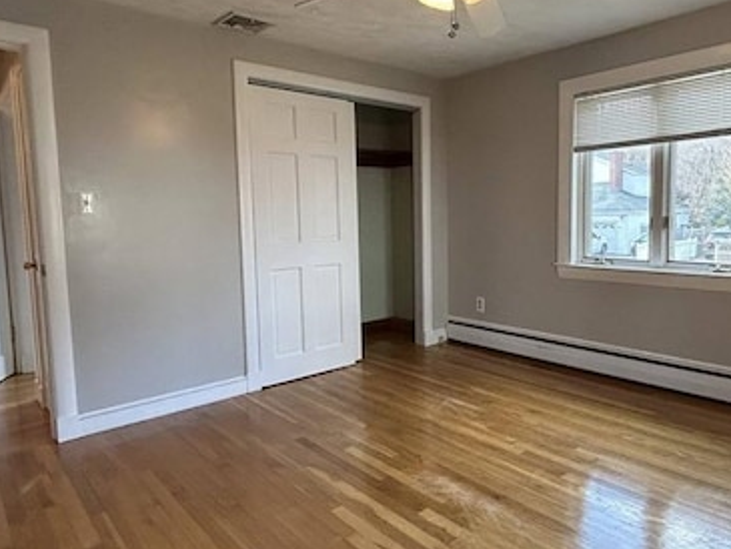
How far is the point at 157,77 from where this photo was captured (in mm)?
3318

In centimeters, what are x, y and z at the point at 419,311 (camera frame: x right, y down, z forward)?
(54, 34, 495)

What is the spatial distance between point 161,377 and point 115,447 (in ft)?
1.73

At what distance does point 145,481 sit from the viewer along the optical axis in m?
2.64

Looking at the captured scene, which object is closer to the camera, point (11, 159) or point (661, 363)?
point (661, 363)

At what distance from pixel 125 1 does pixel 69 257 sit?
1451mm

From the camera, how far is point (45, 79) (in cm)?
298

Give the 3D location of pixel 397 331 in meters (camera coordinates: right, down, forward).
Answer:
(0.37, 0.58, 5.55)

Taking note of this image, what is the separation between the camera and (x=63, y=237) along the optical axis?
3.10 meters

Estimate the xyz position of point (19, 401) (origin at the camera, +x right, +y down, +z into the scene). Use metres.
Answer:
(-2.29, 0.85, 3.89)

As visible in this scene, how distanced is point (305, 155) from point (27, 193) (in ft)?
5.62

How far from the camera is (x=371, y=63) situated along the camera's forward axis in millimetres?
4241

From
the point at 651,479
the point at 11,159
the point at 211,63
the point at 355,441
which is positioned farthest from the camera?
the point at 11,159

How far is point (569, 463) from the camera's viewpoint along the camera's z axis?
8.26ft

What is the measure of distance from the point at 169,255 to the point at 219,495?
158 centimetres

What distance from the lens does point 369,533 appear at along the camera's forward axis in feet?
6.83

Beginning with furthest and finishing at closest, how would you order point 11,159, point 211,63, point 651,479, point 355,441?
point 11,159 > point 211,63 > point 355,441 > point 651,479

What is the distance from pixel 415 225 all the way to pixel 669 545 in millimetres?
3391

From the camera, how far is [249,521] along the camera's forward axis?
7.35 feet

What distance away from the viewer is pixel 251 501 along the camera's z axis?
239cm

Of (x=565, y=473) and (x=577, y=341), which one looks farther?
(x=577, y=341)

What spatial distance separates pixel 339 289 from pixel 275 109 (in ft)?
4.76

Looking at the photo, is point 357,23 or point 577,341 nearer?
point 357,23
